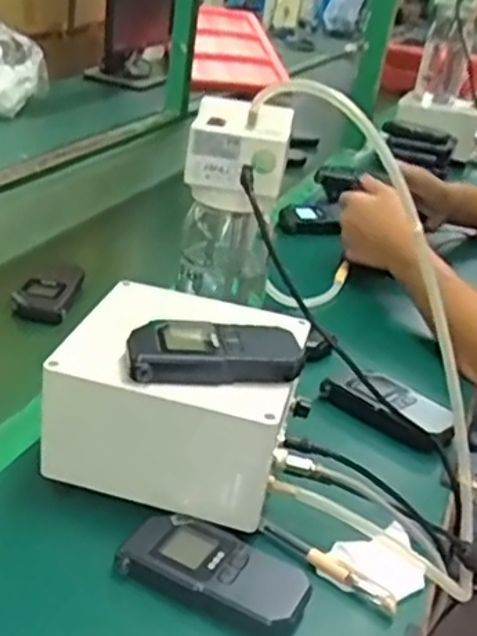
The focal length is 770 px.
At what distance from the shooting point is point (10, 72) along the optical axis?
1.376 metres

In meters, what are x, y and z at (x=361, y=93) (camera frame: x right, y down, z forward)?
(0.230, -0.422, 1.532)

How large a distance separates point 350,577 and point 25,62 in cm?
117.4

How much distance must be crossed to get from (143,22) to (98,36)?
0.178 meters

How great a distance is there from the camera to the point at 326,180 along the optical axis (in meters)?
1.200

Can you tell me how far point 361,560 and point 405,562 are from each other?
0.029 metres

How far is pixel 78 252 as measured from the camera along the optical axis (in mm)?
1656

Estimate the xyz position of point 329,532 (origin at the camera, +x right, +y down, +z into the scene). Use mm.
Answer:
(63, 150, 534)

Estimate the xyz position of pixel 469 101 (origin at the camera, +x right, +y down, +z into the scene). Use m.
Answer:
(0.425, -0.397, 1.514)

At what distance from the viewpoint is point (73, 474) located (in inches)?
20.33

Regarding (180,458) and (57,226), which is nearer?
(180,458)

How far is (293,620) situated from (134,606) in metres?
0.097

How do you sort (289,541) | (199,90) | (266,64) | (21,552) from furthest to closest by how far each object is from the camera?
1. (266,64)
2. (199,90)
3. (289,541)
4. (21,552)

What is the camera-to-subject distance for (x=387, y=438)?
2.192 ft

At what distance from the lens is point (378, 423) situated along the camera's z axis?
0.680 m

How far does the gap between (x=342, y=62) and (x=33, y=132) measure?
1568mm

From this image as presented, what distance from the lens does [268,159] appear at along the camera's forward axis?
642 millimetres

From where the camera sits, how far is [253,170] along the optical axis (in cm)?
65.0

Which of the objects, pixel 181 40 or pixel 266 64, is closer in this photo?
pixel 181 40

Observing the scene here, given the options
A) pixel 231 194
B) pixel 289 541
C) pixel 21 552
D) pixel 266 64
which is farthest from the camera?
pixel 266 64

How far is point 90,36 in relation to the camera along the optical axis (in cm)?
180.2

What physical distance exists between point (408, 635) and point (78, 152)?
0.956 metres

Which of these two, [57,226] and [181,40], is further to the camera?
[181,40]
